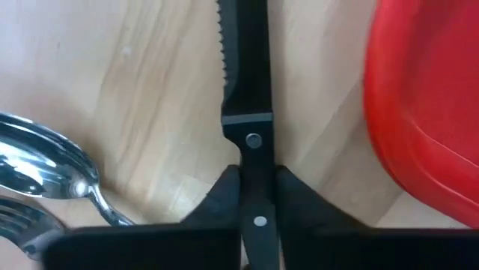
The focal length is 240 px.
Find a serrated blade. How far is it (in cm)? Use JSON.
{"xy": [243, 13], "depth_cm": 7.9}
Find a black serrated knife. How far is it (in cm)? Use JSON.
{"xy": [247, 109], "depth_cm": 8.8}
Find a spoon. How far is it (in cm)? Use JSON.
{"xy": [49, 169], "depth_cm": 9.0}
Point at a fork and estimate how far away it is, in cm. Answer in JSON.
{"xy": [31, 227], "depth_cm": 10.6}
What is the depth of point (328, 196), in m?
0.111
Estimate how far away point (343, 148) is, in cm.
10.1
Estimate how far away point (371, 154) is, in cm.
10.3
